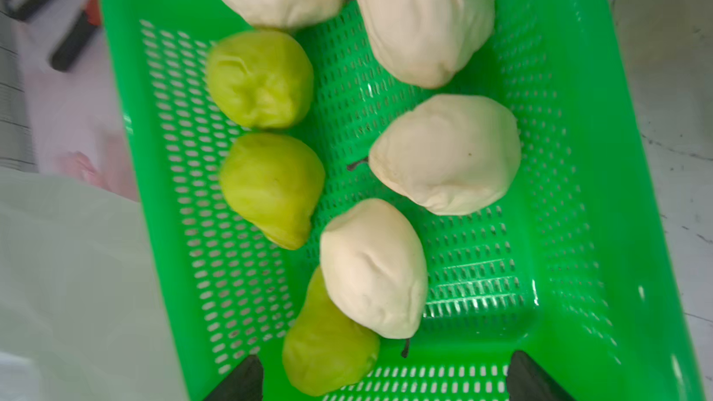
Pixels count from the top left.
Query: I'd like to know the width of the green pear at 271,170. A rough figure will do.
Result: approx. 0.07 m
